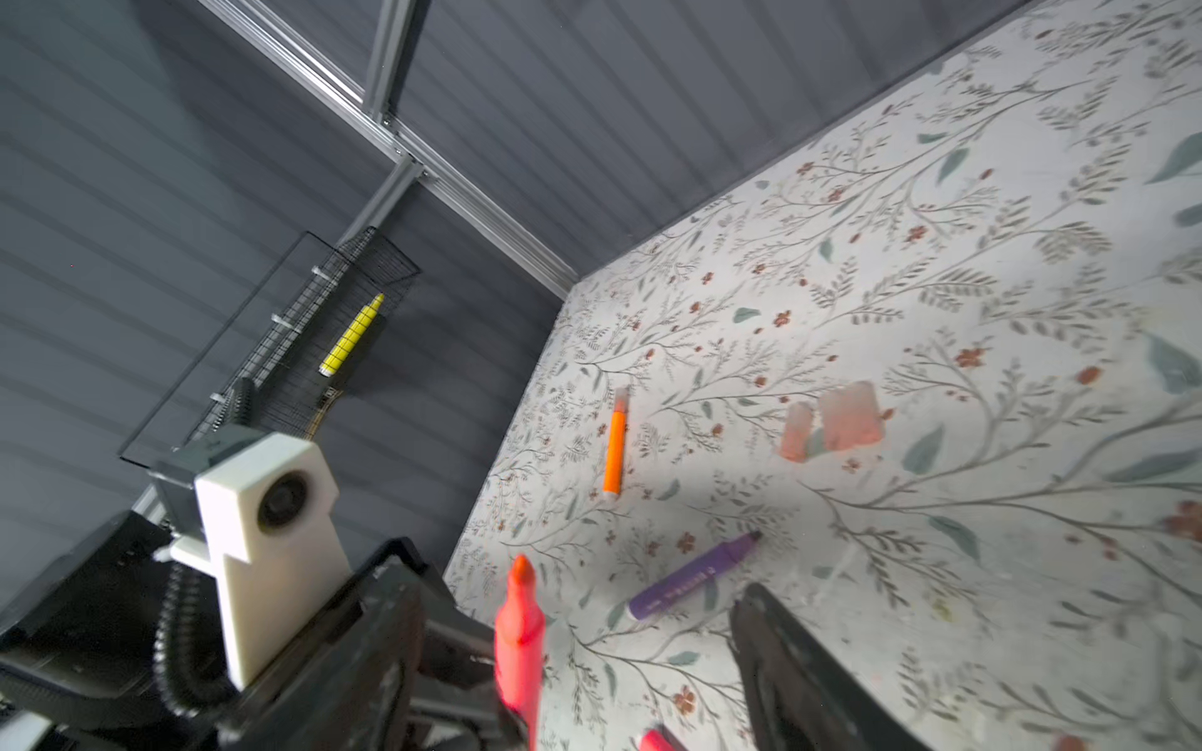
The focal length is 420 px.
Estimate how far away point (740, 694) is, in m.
0.25
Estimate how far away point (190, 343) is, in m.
0.57
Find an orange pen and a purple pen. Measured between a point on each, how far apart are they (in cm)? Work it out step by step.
Orange pen: at (611, 489), depth ≈ 42.5 cm
Purple pen: at (653, 601), depth ≈ 31.9 cm
Difference across the image ≈ 5.6 cm
Depth difference = 42.5 - 31.9 = 10.6 cm
Total distance = √(difference across the image² + depth difference²) = √(5.6² + 10.6²) = 12.0 cm
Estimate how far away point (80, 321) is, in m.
0.52
